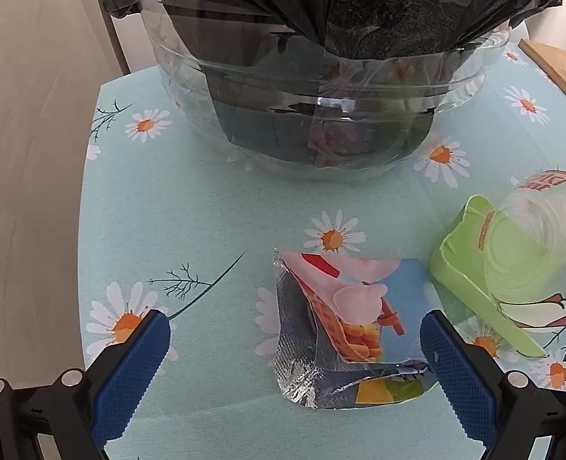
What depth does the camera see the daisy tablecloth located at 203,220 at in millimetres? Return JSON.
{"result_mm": 189}
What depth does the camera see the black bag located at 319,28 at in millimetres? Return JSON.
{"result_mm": 85}
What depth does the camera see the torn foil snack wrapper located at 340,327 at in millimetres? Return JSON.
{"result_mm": 125}
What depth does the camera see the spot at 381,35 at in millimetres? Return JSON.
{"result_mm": 86}
